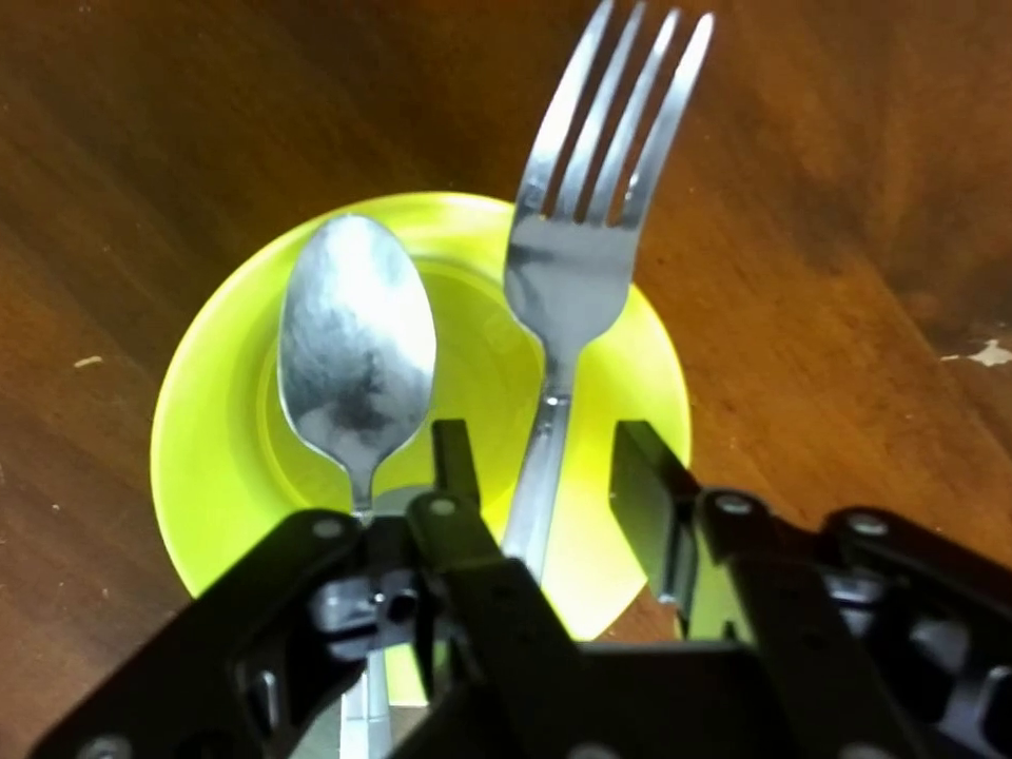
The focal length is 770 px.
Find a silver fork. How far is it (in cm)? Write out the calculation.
Pixel: (570, 256)
Edges: (506, 260), (625, 298)
Size in the image = sqrt((625 - 506)^2 + (298 - 260)^2) = 125 px
Physical size: about 2.6 cm
Distance from the camera = focal length * physical size / size in the image = 770 * 2.6 / 125 = 16.0 cm
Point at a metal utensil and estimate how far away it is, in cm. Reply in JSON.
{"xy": [359, 335], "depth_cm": 16.0}
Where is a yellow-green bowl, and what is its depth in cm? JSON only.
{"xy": [237, 472], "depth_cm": 19.5}
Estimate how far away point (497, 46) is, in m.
0.192
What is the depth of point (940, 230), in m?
0.217
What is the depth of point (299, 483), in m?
0.215
